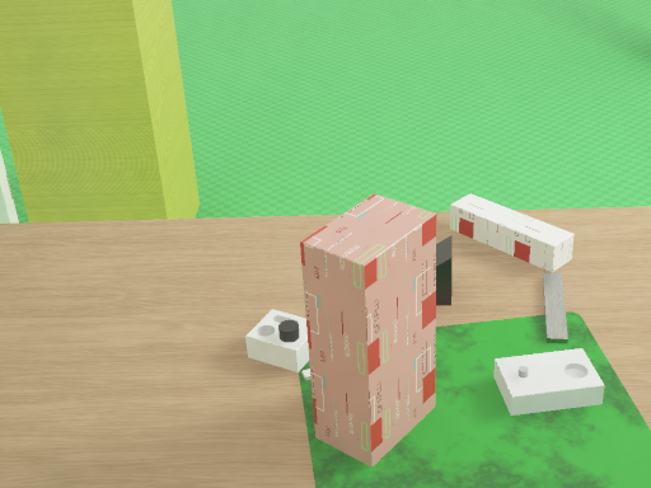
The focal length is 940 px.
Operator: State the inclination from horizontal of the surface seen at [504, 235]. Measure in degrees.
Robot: 90
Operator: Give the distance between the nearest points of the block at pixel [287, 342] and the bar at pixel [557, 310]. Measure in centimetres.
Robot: 25
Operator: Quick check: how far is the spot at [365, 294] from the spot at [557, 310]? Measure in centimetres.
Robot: 38
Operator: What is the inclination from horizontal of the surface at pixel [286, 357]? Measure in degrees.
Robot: 90
